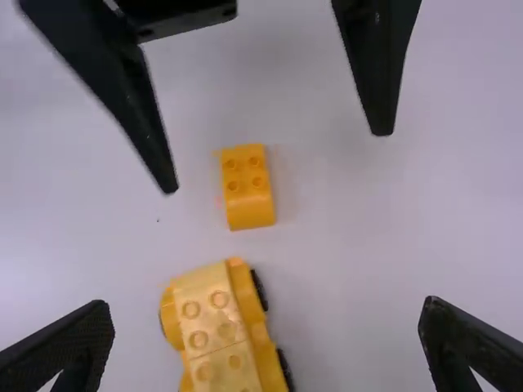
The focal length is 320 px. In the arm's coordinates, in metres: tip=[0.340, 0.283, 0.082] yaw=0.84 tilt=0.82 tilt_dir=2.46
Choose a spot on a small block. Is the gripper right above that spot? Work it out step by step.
Small block: pixel (248, 186)
Spot straight below the gripper: (276, 319)
Gap right in the image ~ -0.016 m
Gap up in the image ~ 0.082 m
Image right, in the arm's axes = (cos(yaw), sin(yaw)) = (cos(0.84), sin(0.84)) = (0.667, 0.745)
Image up, in the arm's axes = (-sin(yaw), cos(yaw)) = (-0.745, 0.667)
Move = gap right * image right + gap up * image up = -0.016 * (0.667, 0.745) + 0.082 * (-0.745, 0.667) = (-0.072, 0.043) m
Target = tip + move = (0.340, 0.283) + (-0.072, 0.043) = (0.268, 0.326) m
Distance to move = sqrt((-0.072)**2 + 0.043**2) = 0.084 m
Lined up (within 0.02 m)? 0.084 >= 0.02, so no
